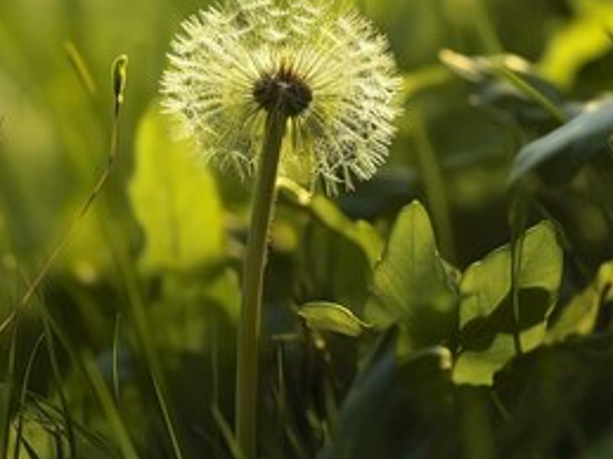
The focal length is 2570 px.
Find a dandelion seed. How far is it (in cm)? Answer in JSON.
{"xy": [285, 81], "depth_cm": 48.7}
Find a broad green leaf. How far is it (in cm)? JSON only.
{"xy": [590, 133], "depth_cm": 44.6}
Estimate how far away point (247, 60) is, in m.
0.496
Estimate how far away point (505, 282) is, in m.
0.490
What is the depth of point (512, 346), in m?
0.487
